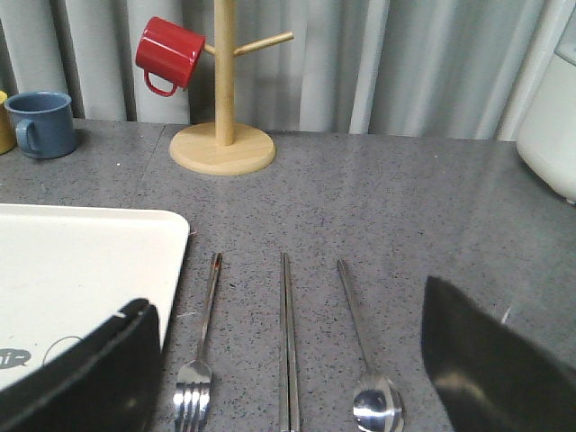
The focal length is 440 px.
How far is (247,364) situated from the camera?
13.53 inches

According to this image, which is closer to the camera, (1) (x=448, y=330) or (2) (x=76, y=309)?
(1) (x=448, y=330)

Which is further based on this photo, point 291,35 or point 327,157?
point 327,157

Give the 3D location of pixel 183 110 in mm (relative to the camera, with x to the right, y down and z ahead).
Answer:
(-162, -151, 705)

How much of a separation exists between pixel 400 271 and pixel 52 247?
344 mm

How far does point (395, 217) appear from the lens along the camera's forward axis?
20.87 inches

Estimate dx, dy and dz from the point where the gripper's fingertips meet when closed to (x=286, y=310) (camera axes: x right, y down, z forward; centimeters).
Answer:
(-0.2, 6.1, 27.4)

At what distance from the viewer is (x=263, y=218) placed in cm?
50.7

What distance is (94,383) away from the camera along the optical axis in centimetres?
7.9

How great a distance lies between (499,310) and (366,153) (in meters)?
0.318

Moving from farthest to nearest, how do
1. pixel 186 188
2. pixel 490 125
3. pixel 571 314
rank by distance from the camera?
pixel 490 125 > pixel 186 188 > pixel 571 314

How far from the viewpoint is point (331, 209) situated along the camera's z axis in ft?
1.752

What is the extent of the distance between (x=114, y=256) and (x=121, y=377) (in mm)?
366

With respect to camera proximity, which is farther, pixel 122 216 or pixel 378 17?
pixel 378 17

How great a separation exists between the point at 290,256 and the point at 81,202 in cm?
24.7

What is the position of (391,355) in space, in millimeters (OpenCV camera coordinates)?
(87, 122, 363)

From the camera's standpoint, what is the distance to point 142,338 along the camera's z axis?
0.101 metres

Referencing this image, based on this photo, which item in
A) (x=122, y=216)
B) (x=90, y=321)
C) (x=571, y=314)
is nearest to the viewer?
(x=90, y=321)

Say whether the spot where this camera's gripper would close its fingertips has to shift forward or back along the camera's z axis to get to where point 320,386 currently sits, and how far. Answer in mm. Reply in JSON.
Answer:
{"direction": "forward", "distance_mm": 218}

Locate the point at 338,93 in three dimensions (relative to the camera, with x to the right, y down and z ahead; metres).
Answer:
(0.085, -0.178, 0.702)

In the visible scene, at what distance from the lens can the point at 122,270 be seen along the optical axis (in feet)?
1.366

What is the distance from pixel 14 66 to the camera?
0.651 metres

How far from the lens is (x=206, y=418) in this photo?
30.7 cm

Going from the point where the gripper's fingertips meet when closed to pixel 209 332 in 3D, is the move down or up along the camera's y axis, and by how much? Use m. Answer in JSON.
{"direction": "down", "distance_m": 0.073}

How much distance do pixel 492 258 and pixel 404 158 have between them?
0.229 meters

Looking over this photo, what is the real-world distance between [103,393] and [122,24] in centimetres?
67.6

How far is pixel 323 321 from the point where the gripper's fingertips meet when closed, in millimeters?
280
